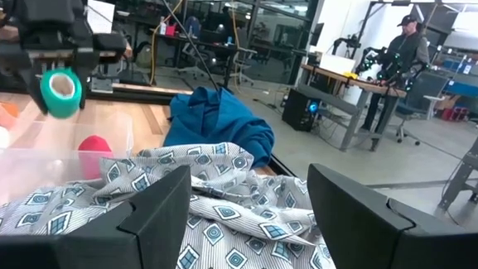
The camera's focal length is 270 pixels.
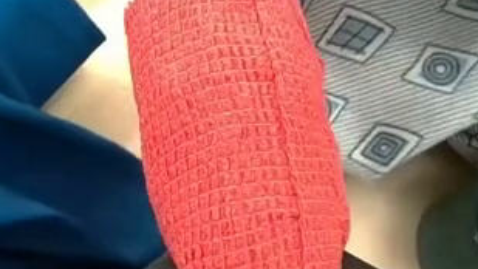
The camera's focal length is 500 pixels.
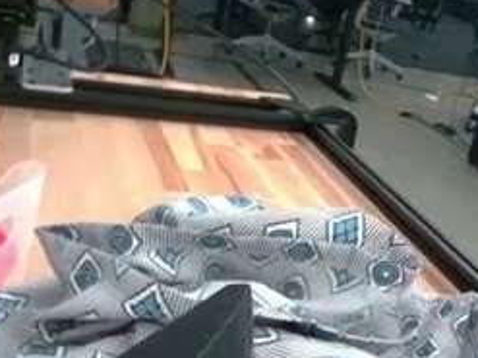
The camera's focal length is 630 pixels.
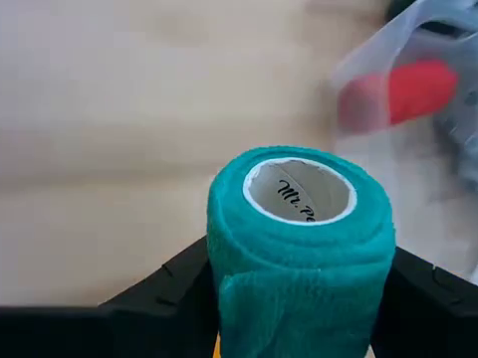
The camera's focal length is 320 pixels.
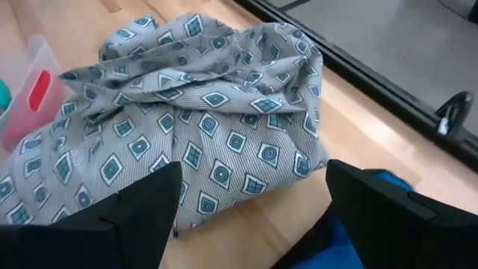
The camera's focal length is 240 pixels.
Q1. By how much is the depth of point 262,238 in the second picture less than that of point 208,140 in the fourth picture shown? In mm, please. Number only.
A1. 120

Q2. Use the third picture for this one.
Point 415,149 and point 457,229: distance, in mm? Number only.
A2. 1042

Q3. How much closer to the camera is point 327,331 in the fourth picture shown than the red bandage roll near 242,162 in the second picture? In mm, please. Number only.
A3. 22

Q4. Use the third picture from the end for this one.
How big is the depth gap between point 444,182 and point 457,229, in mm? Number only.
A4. 506

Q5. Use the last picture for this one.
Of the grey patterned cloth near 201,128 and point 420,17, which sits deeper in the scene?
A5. point 420,17

